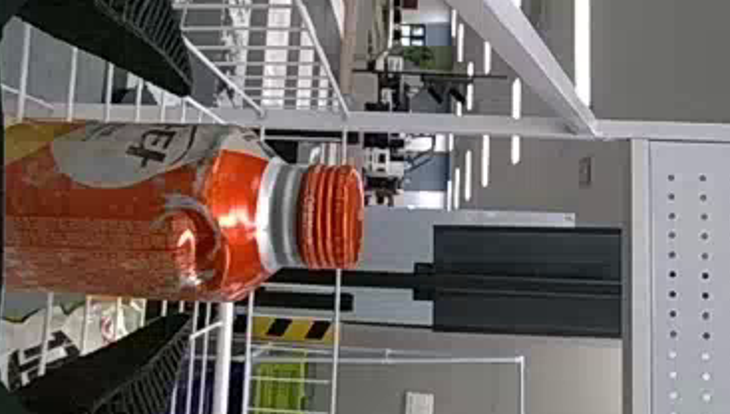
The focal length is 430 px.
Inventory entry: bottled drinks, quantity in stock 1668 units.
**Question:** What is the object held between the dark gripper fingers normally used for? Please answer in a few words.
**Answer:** Holding a beverage

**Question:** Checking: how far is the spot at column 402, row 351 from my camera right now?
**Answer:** about 1.85 m

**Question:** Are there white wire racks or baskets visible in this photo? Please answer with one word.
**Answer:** Yes

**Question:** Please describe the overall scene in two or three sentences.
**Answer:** The view is rotated sideways and shows an orange bottle with a ribbed screw cap positioned between two dark, ridged gripper fingers. White wire shelving or baskets surround it, with packaged items partly visible nearby. Behind them is an indoor space with rows of bright ceiling lights, a plant and grey panels.

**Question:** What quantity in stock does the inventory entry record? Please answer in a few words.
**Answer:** 1668 units

